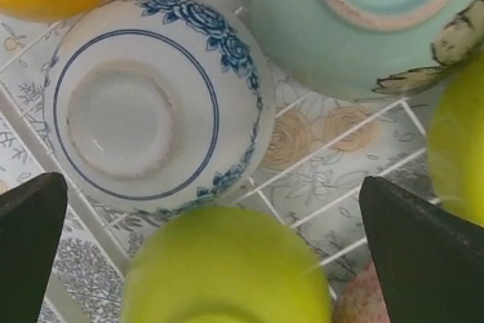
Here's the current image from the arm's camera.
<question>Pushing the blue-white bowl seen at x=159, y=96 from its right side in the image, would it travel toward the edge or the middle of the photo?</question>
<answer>the edge</answer>
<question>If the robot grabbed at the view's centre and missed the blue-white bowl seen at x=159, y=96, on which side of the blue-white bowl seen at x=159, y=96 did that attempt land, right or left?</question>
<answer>right</answer>
